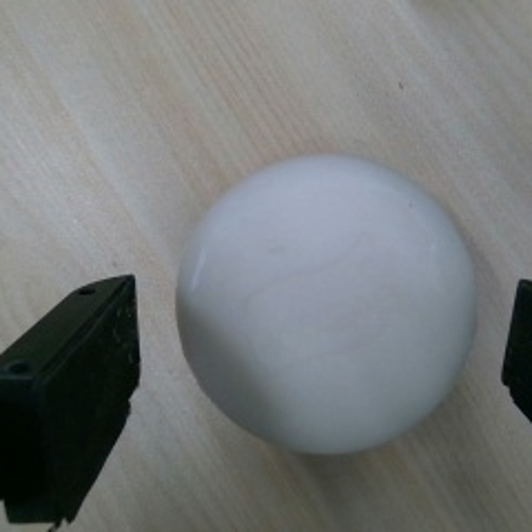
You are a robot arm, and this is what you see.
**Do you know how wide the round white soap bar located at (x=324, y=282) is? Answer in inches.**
Around 2.4 in across.

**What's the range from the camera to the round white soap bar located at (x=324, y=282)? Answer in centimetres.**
Depth: 9.6 cm.

